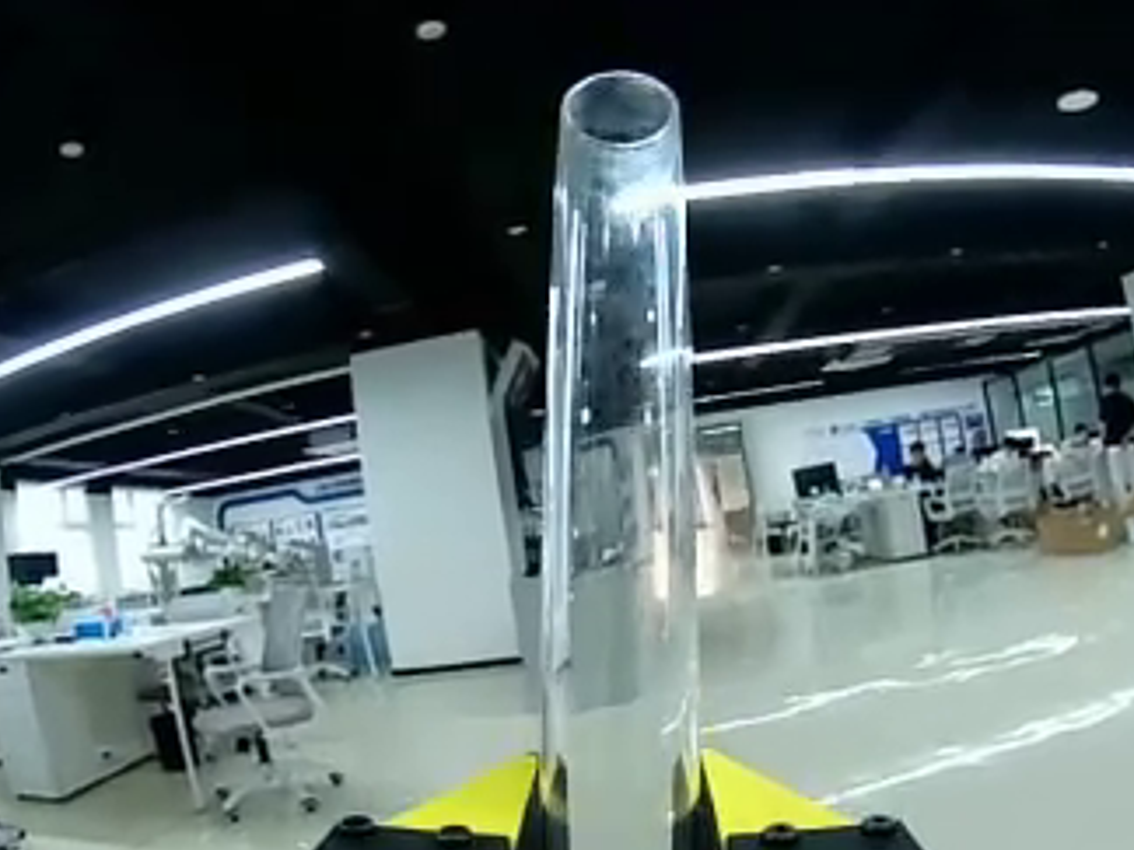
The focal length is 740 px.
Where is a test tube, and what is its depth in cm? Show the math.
Location: (621, 760)
Endpoints: (544, 690), (694, 690)
Span in pixels = 694 - 544 = 150 px
Real span ~ 2.2 cm
Depth = focal length * real span / span in pixels = 740 * 2.2 / 150 = 10.9 cm
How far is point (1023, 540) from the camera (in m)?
5.71
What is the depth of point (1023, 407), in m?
5.77
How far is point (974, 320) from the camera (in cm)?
534.5
